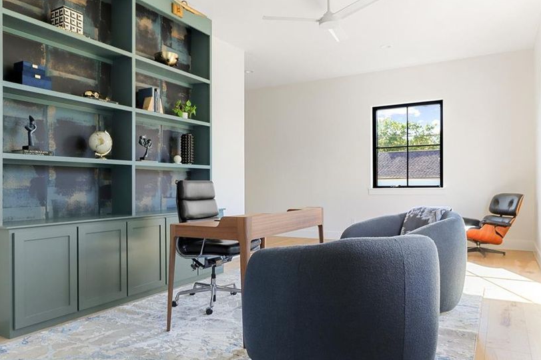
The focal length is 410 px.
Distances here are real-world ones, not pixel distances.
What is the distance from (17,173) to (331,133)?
5171 mm

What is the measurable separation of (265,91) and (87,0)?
4568mm

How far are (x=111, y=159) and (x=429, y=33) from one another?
3.97m

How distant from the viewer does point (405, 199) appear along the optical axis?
654 cm

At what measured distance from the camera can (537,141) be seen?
5.35 m

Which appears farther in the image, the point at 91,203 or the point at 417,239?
the point at 91,203

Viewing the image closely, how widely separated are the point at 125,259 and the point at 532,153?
213 inches

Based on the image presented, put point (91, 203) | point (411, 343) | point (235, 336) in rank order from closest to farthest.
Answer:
point (411, 343) < point (235, 336) < point (91, 203)

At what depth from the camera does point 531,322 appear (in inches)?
113

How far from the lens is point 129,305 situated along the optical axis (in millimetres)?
3295

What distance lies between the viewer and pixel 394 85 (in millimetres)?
6675

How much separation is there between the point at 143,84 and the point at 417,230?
2941 mm

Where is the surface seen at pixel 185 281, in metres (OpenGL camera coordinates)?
(-0.83, -0.99, -4.04)

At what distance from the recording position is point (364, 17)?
4.57 metres

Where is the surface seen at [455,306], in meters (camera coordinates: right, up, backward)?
(1.42, -0.97, -3.15)

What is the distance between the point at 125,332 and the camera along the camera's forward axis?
8.80ft

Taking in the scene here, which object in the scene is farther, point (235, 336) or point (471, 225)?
point (471, 225)

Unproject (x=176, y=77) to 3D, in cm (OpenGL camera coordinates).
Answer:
(-99, 109, -437)

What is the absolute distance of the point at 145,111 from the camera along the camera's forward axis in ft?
12.2

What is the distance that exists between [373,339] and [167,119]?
3.17m

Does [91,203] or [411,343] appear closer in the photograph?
[411,343]

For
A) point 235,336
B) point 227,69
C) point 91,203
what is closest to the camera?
point 235,336

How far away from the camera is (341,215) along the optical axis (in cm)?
708
